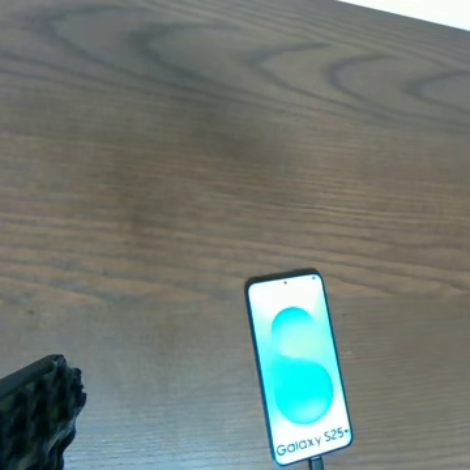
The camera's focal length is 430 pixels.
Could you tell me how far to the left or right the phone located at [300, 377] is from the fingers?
Looks like 14 millimeters right.
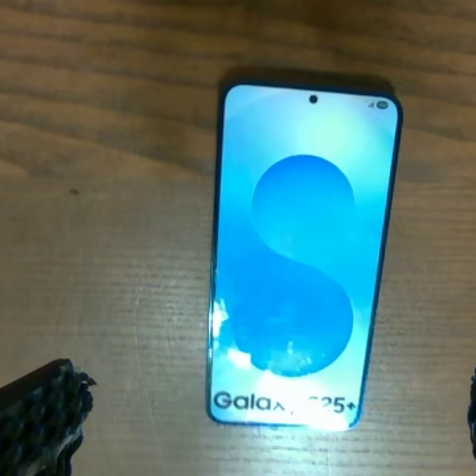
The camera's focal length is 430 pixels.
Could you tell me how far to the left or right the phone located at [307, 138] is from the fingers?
Looks like 11 millimeters right.
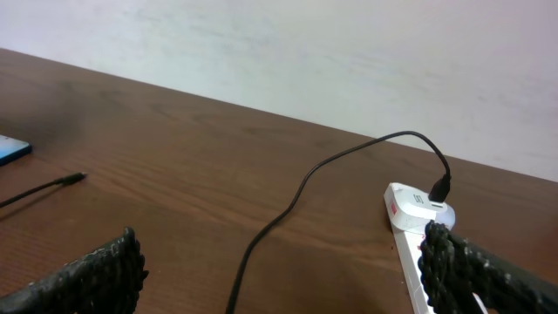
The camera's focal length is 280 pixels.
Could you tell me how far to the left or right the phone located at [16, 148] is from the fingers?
Looks like 337 millimeters left.
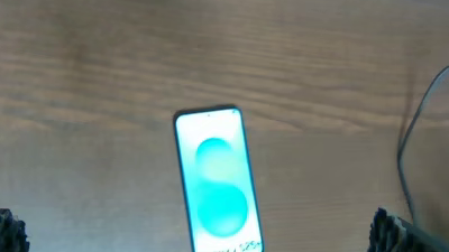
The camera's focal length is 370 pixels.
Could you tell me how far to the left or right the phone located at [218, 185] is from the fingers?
Looks like 18 millimeters right.
